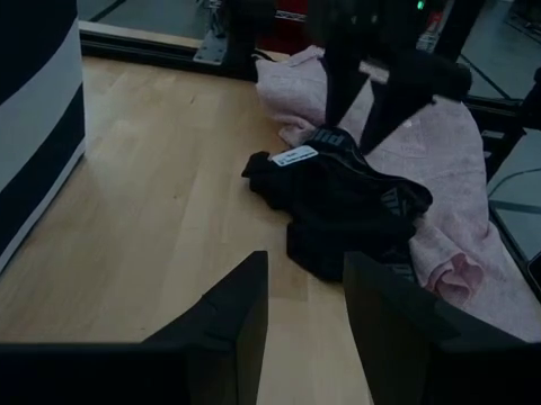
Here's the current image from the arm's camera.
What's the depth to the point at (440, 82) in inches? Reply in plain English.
Relative to the camera, the point at (440, 82) sits at a depth of 10.7 inches.
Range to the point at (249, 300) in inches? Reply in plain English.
From the lens, the point at (249, 300) is about 2.9 inches away.
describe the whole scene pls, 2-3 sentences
A dim view from a gripper camera looks over a light wooden tabletop, with the dark gripper jaws at the bottom edge. A crumpled black garment with a white label lies on the table against a pale pink cloth, and another dark gripper reaches in from above it. A navy and white striped item stands at the left, and the table's dark frame runs along the far edge.
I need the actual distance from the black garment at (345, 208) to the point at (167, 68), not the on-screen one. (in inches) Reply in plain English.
The black garment at (345, 208) and the point at (167, 68) are 18.1 inches apart.
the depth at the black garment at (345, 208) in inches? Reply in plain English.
The black garment at (345, 208) is at a depth of 14.6 inches.
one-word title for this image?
Laundry
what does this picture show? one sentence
A dark gripper reaches down to a crumpled black garment that lies next to a pink cloth on a wooden table, seen from another gripper's camera.
